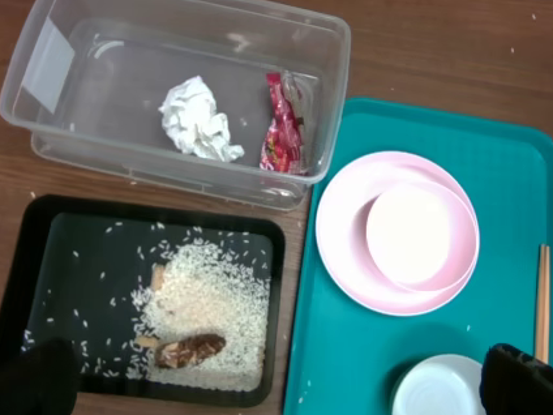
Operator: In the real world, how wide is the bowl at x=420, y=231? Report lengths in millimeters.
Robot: approx. 115 millimeters
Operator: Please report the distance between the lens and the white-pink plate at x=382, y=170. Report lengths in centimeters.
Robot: approx. 48.9 centimeters
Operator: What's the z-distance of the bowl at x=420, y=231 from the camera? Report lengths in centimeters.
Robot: approx. 48.0 centimeters
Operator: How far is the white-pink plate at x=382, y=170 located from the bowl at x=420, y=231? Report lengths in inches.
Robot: approx. 3.2 inches
